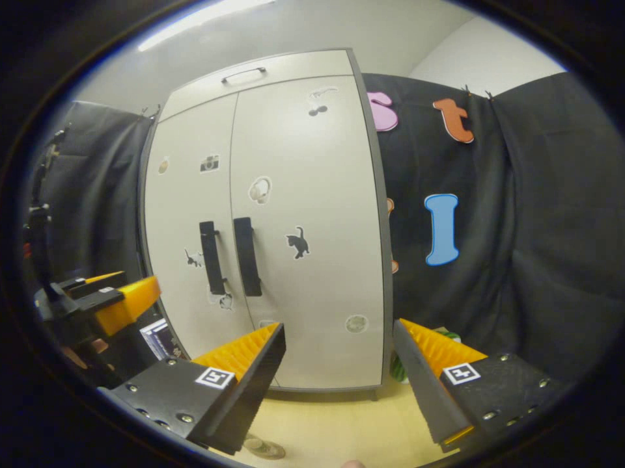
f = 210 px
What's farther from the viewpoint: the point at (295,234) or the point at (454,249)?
the point at (454,249)
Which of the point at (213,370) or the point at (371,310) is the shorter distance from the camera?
the point at (213,370)
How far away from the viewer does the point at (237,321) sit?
37 cm
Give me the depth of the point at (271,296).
35 cm
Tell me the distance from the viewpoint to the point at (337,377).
37 cm
